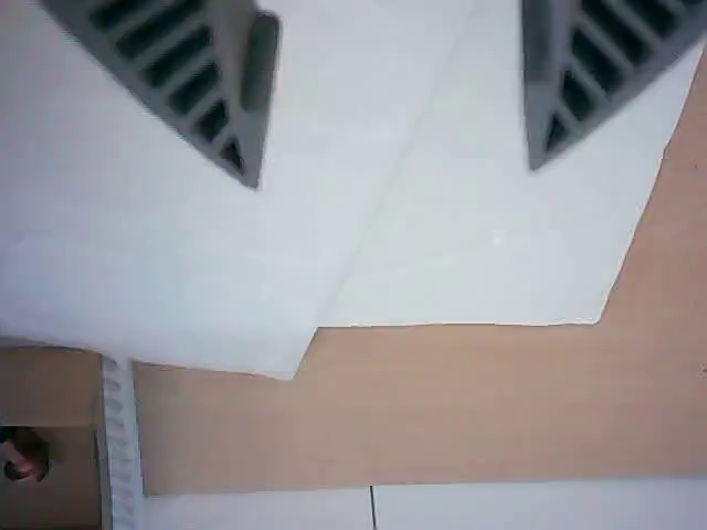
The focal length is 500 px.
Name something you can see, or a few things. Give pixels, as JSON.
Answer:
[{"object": "box", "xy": [116, 443]}]

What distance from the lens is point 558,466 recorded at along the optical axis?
286 millimetres

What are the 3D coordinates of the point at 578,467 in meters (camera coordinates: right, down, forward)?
(0.134, 0.119, 0.286)

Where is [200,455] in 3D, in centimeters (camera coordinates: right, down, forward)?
(-7.5, 10.4, 26.8)

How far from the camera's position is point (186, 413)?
259mm

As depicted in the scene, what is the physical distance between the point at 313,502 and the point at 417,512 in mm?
56

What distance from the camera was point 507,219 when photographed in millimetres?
238

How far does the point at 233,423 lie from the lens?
0.263m

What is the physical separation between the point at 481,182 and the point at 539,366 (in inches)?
4.10

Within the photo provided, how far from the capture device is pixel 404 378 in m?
0.260

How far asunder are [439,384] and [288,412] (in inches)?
3.14

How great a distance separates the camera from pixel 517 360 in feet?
0.853

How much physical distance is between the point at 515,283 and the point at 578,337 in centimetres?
4.3

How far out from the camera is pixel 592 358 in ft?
0.861

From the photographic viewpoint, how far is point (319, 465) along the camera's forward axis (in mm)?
274
